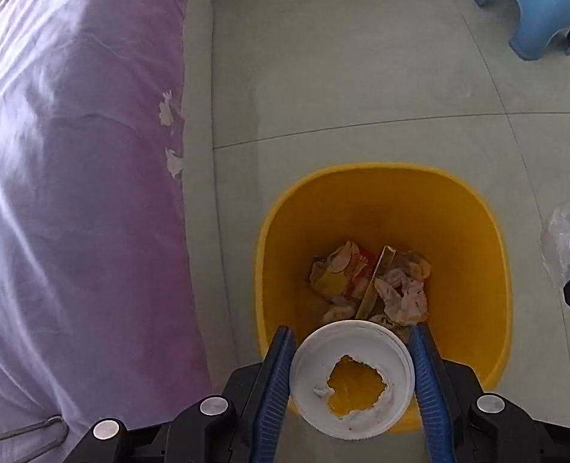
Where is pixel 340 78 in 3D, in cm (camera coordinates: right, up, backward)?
(11.1, 33.4, -75.3)

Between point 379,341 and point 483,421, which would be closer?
point 483,421

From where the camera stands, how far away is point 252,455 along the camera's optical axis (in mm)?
69

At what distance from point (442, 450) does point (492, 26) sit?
105.2cm

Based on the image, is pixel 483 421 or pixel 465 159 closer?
pixel 483 421

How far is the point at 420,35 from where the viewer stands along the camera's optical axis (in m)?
0.769

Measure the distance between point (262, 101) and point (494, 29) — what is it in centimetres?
64.8

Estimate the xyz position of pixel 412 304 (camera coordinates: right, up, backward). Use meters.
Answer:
(0.158, -0.093, -0.438)

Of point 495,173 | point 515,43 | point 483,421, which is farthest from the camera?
point 515,43

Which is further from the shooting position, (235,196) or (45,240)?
(235,196)

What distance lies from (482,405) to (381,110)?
2.414 feet

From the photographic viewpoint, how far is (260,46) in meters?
0.796

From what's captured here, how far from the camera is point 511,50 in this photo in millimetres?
740

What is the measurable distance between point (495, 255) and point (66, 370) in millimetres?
338

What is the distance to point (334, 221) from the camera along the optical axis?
41.0 cm

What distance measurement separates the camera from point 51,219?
0.204 metres

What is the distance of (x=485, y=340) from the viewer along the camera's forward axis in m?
0.290

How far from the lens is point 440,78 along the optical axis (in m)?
0.732

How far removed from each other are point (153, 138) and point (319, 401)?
10.11 inches

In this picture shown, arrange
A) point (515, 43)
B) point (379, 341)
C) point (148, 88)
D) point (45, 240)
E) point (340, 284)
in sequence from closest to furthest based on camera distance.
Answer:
point (379, 341) → point (45, 240) → point (148, 88) → point (340, 284) → point (515, 43)

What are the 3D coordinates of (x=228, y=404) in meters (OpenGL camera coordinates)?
(-0.014, -0.040, -0.079)

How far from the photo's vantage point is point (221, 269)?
67.0 centimetres

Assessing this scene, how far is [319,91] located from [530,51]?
1.835 ft
